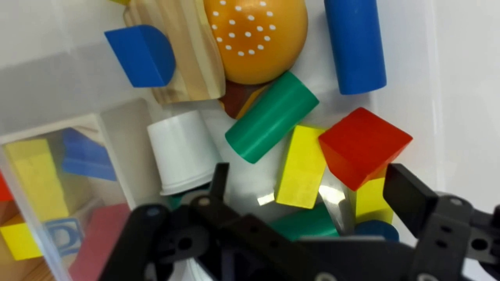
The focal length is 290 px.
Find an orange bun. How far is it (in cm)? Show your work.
Pixel: (259, 26)
Opposite edges: (217, 42), (304, 42)
Apparent span = 304 − 217 = 87 px
Real span ≈ 5.2 cm
Depth = focal length × real span ÷ apparent span = 290 × 5.2 ÷ 87 = 17.3 cm
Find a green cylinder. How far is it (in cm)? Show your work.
Pixel: (289, 100)
Opposite edges: (235, 151), (304, 85)
Apparent span = √((304 − 235)² + (151 − 85)²) = 95 px
Real span ≈ 5.9 cm
Depth = focal length × real span ÷ apparent span = 290 × 5.9 ÷ 95 = 18.0 cm
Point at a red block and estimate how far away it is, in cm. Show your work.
Pixel: (363, 143)
Opposite edges: (331, 172), (384, 120)
Apparent span = √((384 − 331)² + (172 − 120)²) = 74 px
Real span ≈ 4.8 cm
Depth = focal length × real span ÷ apparent span = 290 × 4.8 ÷ 74 = 18.8 cm
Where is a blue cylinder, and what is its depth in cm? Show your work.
Pixel: (351, 14)
Opposite edges: (332, 48), (381, 41)
Apparent span = √((381 − 332)² + (48 − 41)²) = 49 px
Real span ≈ 2.9 cm
Depth = focal length × real span ÷ apparent span = 290 × 2.9 ÷ 49 = 17.2 cm
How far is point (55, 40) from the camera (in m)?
0.21
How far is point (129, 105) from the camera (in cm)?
19.1
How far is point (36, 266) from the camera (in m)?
0.24
